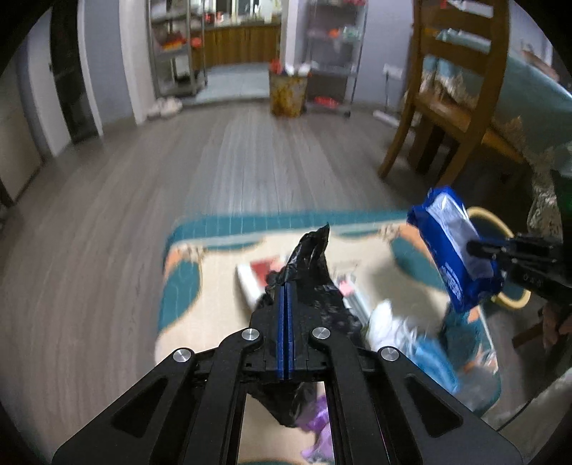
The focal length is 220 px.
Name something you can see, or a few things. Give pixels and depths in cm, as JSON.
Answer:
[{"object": "crumpled black plastic bag", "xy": [307, 265], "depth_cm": 13.5}]

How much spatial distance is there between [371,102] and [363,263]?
1.620 metres

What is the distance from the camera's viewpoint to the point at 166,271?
0.288 m

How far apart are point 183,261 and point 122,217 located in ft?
1.919

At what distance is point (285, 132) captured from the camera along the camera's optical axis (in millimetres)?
1052

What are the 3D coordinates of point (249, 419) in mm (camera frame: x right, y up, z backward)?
(-41, -201, -178)

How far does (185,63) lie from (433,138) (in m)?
2.975

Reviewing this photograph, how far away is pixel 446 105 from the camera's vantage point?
19.34 inches

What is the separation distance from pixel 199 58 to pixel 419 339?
3.488 m

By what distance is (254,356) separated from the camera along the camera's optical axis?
0.233 ft

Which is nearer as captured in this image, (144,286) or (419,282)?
(419,282)

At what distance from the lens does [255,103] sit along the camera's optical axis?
4.483 feet

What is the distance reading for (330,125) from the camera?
3.817ft

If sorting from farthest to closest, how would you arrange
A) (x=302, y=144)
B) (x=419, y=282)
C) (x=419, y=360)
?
1. (x=302, y=144)
2. (x=419, y=282)
3. (x=419, y=360)

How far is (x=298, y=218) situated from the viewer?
1.172 feet

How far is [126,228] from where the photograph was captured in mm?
618

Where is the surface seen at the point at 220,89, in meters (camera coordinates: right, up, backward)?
(-0.623, 1.368, -1.662)

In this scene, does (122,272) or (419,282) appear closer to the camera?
(419,282)
